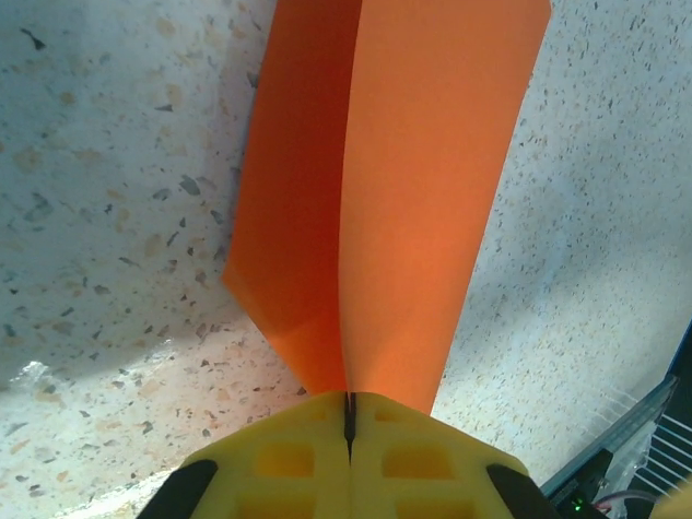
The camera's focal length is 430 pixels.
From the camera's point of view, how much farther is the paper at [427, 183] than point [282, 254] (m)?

0.022 metres

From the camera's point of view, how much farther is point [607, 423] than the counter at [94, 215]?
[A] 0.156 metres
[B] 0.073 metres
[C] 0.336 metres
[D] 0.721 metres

C

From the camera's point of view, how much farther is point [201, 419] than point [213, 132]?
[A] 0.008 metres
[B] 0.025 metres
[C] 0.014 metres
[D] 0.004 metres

B

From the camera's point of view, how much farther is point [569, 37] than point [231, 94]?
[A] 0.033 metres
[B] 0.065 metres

B

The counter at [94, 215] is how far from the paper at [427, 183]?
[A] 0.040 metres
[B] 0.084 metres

B

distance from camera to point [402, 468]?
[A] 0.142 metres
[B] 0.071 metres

B

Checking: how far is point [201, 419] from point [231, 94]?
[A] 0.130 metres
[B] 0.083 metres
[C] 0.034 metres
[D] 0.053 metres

B

